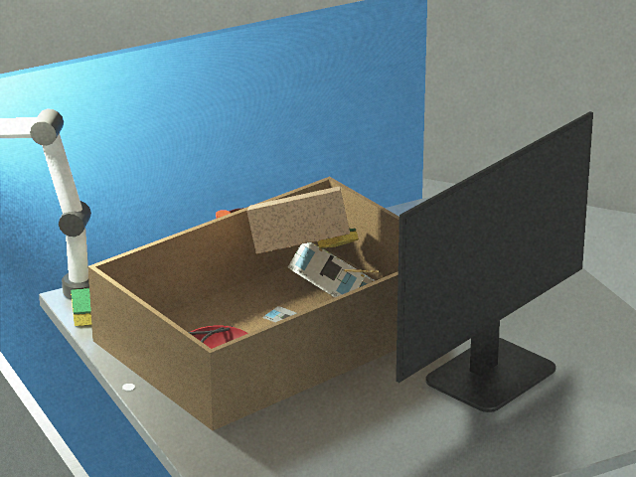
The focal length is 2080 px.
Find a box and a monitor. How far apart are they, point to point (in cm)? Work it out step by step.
Box: at (298, 220), depth ~ 404.9 cm
Monitor: at (491, 265), depth ~ 385.6 cm
Gap in the image plane ~ 36.9 cm
Depth gap = 404.9 - 385.6 = 19.3 cm
Distance = sqrt(gap in the image plane**2 + depth gap**2) = sqrt(36.9**2 + 19.3**2) = 41.6 cm
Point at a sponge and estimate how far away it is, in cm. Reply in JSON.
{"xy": [339, 239], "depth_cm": 420.1}
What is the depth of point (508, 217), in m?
3.844
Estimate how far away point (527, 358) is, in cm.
403.1
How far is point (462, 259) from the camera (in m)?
3.776
